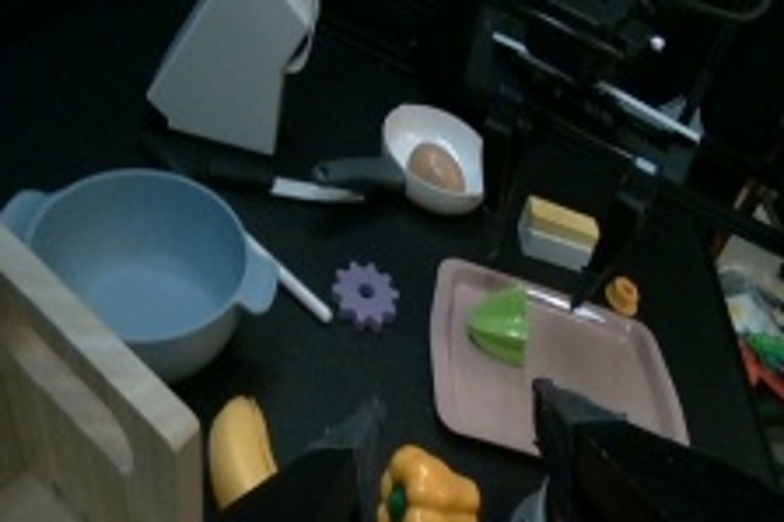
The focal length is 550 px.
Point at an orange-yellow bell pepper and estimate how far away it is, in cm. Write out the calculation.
Position in the image: (425, 509)
Edges: (379, 506), (477, 506)
Size in pixels = 477 - 379 = 98 px
True size ~ 5.7 cm
Depth = focal length * true size / size in pixels = 550 * 5.7 / 98 = 32.0 cm
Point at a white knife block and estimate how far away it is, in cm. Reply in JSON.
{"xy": [222, 78], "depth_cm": 43.9}
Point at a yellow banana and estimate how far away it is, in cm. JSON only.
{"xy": [239, 457], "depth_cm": 28.9}
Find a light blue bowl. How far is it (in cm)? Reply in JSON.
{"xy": [169, 268], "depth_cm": 36.7}
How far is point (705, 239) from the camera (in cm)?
63.7
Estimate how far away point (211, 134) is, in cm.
46.0
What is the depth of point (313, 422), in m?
0.351
